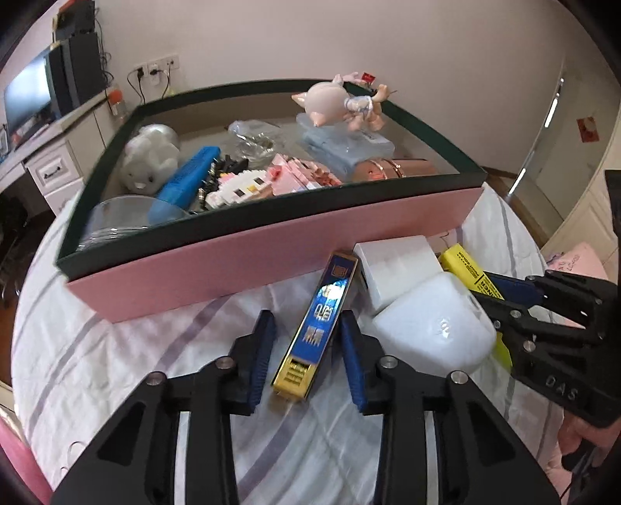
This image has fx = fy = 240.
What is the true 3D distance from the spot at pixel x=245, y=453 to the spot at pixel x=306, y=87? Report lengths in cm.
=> Close to 35.4 centimetres.
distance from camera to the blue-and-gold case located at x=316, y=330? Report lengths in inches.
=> I'd say 4.2 inches.
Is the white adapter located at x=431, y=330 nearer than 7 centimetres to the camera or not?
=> no
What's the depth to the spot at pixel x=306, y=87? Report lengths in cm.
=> The depth is 25.4 centimetres.
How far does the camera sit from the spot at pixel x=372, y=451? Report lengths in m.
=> The depth is 0.081 metres.
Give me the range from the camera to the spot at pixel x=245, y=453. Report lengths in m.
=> Roughly 0.077 metres.
